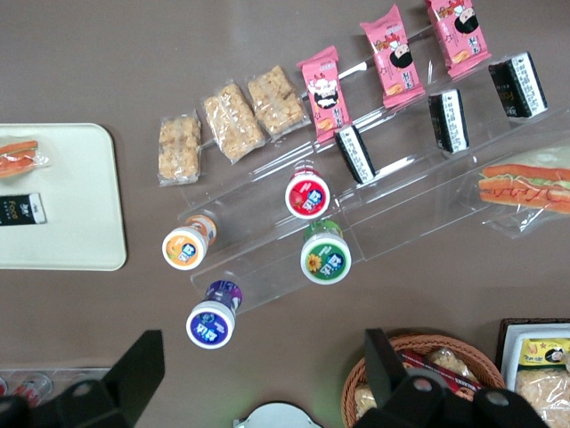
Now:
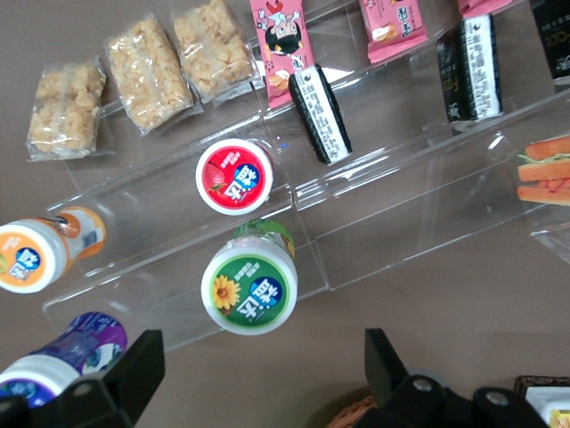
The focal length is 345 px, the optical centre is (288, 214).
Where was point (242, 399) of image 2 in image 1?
[302, 342]
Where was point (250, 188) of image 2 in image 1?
[317, 203]
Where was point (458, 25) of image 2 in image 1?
[438, 96]
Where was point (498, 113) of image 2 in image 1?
[466, 148]
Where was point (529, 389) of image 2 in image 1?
[509, 326]
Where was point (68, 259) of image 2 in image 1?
[206, 248]
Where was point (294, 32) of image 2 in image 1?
[333, 93]
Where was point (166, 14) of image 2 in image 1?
[241, 78]
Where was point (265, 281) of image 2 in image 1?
[334, 255]
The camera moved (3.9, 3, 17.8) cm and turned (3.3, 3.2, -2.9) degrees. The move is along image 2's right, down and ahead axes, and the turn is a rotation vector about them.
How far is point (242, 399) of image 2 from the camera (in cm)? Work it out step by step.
Same point in image 1: (302, 342)
Lens distortion: small
Corrected for the turn = (302, 342) rotated by (-3.3, -3.2, 2.9) degrees = (276, 365)
Shift in x = 276 - 242 = 34 px
Pixels from centre = 276 - 288 = -12 px
Depth = (focal length × move right - pixels from centre × move ahead) / shift = (345 × 3.9 - (-12) × 17.8) / 34 = (1345.5 - (-213.6)) / 34 = 1559.1 / 34 = 45.9 cm
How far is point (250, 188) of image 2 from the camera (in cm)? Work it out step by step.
Same point in image 1: (317, 203)
Lens distortion: small
Corrected for the turn = (317, 203) rotated by (-3.3, -3.2, 2.9) degrees = (298, 224)
Shift in x = 298 - 250 = 48 px
Pixels from centre = 298 - 288 = 10 px
Depth = (focal length × move right - pixels from centre × move ahead) / shift = (345 × 3.9 - 10 × 17.8) / 48 = (1345.5 - 178) / 48 = 1167.5 / 48 = 24.3 cm
